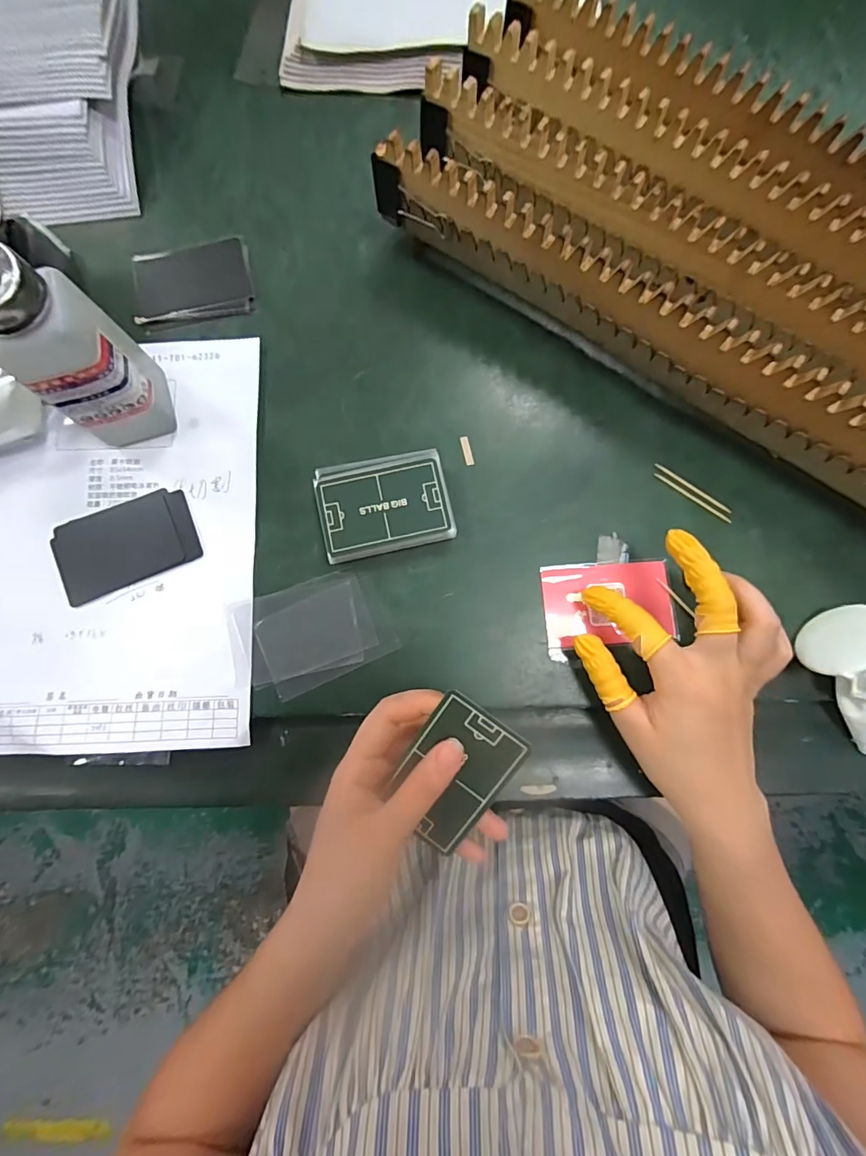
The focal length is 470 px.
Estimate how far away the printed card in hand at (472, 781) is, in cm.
25.3
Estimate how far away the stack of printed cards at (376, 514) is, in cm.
32.5
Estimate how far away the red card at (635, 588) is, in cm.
31.9
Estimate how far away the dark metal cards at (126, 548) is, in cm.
33.0
